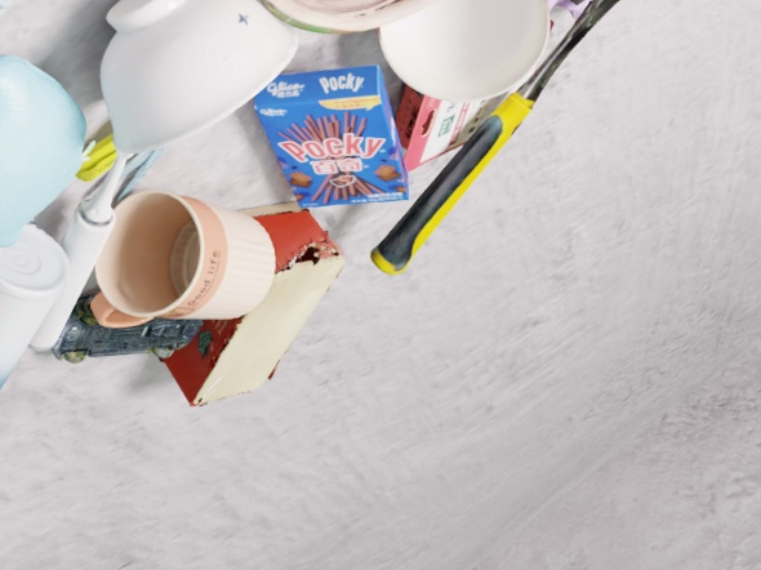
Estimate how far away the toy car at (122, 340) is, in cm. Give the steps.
Opposite edges: (69, 317), (187, 344)
Actual size ≈ 8.9 cm
Size in the image = √((187 - 69)² + (344 - 317)²) = 121 px
Focal length ≈ 1180 px
Distance = focal length × actual size / size in the image = 1180 × 8.9 / 121 = 86.8 cm
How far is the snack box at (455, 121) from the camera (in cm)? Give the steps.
Opposite edges: (395, 116), (568, 28)
Actual size ≈ 14.9 cm
Size in the image = √((568 - 395)² + (116 - 28)²) = 194 px
Distance = focal length × actual size / size in the image = 1180 × 14.9 / 194 = 90.6 cm
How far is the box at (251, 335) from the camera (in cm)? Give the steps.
Opposite edges: (310, 212), (188, 403)
Actual size ≈ 17.8 cm
Size in the image = √((310 - 188)² + (403 - 212)²) = 227 px
Distance = focal length × actual size / size in the image = 1180 × 17.8 / 227 = 92.5 cm
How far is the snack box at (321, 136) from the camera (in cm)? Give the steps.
Opposite edges: (264, 133), (397, 133)
Actual size ≈ 9.4 cm
Size in the image = 397 - 264 = 133 px
Distance = focal length × actual size / size in the image = 1180 × 9.4 / 133 = 83.4 cm
